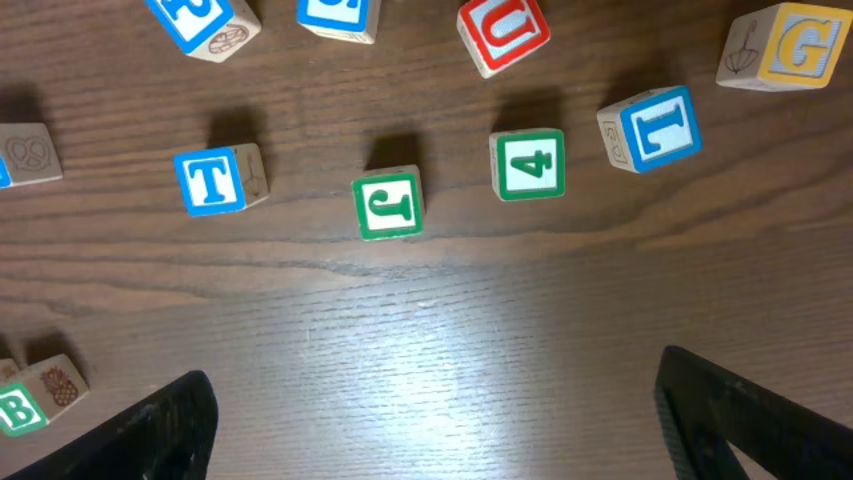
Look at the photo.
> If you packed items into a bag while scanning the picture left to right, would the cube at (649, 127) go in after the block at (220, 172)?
Yes
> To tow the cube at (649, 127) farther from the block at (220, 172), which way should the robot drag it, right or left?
Right
